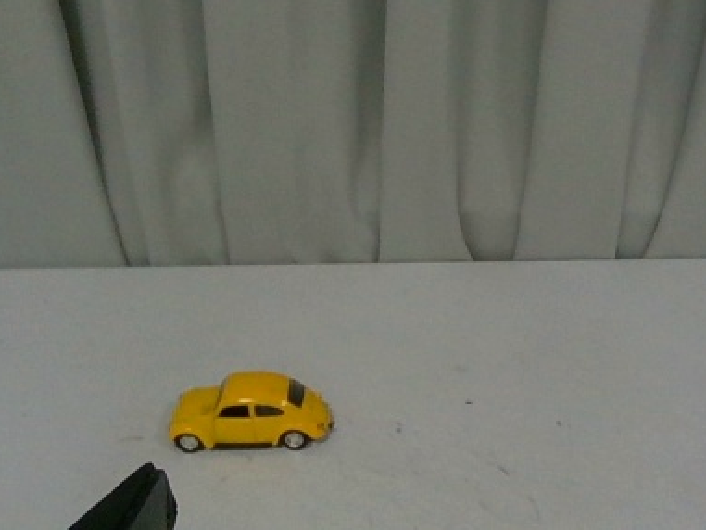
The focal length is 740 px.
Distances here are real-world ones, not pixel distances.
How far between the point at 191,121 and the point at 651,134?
383 millimetres

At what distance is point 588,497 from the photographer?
429 mm

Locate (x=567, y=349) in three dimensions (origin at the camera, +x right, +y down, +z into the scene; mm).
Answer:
(172, 68, 580)

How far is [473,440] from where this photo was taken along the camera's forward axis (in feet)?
1.573

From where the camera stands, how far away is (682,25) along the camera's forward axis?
0.571 metres

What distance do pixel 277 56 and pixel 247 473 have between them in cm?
30.8

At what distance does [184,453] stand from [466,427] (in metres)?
0.187

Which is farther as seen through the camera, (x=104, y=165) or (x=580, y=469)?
(x=104, y=165)

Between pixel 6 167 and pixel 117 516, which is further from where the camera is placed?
pixel 6 167

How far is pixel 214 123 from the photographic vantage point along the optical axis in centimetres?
60.0

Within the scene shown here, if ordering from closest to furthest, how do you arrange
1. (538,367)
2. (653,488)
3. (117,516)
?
(117,516) → (653,488) → (538,367)

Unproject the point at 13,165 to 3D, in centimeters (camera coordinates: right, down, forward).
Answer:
(-27.8, -8.1, 61.7)

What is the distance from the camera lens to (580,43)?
559 millimetres

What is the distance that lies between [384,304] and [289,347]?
0.103 meters

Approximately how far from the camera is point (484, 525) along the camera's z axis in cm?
41.6

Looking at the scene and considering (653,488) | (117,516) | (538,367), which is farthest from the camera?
(538,367)

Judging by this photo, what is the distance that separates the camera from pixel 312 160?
2.024 ft

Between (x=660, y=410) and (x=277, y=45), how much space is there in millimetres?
384

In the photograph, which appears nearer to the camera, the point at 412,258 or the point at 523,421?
the point at 523,421

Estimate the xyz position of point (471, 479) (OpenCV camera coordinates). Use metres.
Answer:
(0.073, 0.132, 0.447)

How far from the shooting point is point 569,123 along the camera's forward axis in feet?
1.935

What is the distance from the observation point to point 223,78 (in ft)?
1.893

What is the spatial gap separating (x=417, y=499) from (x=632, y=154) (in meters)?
0.365
